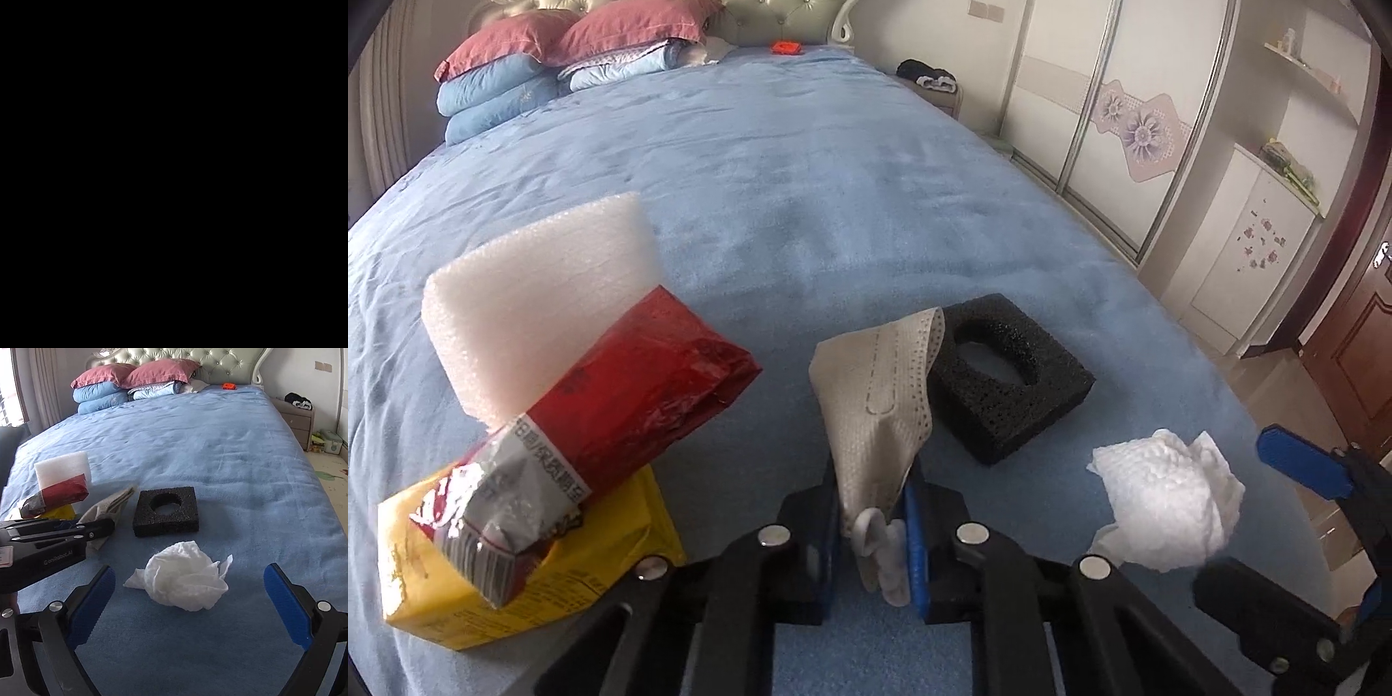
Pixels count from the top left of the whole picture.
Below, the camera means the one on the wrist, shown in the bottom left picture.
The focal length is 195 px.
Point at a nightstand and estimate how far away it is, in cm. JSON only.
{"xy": [297, 419], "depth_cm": 131.8}
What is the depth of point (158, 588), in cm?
11.3
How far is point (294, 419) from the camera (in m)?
1.336
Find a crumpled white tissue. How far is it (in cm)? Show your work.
Pixel: (186, 579)
Edge pixels: (147, 562), (227, 590)
Apparent size = sqrt((227 - 147)**2 + (590 - 562)**2) = 85 px
Physical size ~ 5.4 cm
Distance from the camera = focal length * physical size / apparent size = 195 * 5.4 / 85 = 12.4 cm
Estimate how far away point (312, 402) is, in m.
1.435
